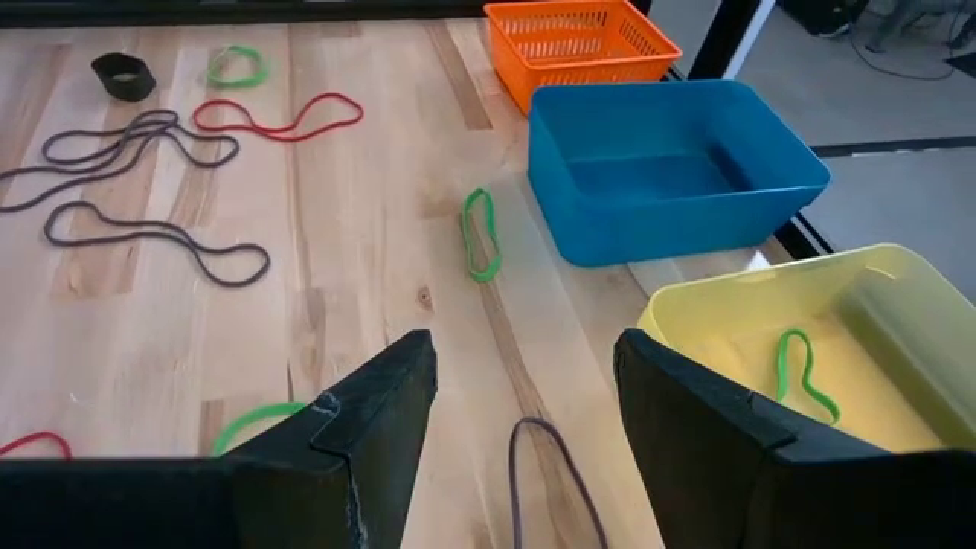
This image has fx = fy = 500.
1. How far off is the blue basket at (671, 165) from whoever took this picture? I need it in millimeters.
420 millimetres.
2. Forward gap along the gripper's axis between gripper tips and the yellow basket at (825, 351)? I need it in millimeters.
181 millimetres.
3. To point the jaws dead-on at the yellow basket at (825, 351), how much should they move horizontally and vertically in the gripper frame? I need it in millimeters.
206 millimetres right; 103 millimetres down.
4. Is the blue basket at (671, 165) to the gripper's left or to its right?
Right.
